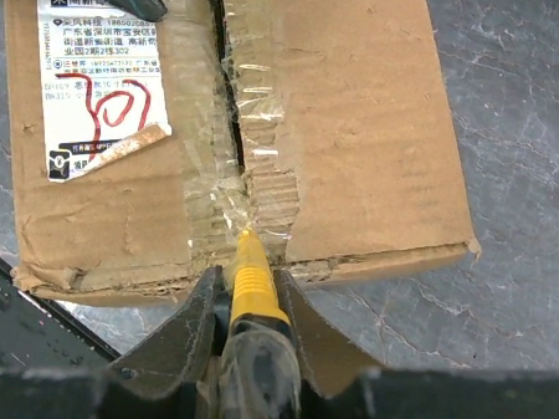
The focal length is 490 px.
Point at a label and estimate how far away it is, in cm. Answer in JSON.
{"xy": [99, 51], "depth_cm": 21.0}
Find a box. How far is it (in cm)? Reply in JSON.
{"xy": [350, 188], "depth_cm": 20.0}
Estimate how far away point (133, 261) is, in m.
0.189
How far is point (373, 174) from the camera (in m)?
0.202
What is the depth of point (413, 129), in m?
0.207
